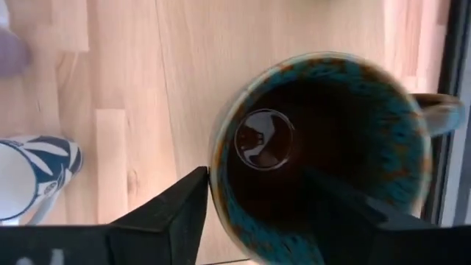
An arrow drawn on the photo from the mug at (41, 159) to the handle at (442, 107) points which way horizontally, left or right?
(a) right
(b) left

(a) right

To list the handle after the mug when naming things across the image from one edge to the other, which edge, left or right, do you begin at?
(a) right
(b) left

(b) left

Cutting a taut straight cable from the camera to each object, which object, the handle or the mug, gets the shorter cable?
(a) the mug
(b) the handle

(b) the handle

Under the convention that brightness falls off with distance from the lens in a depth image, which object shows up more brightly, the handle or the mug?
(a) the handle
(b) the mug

(a) the handle

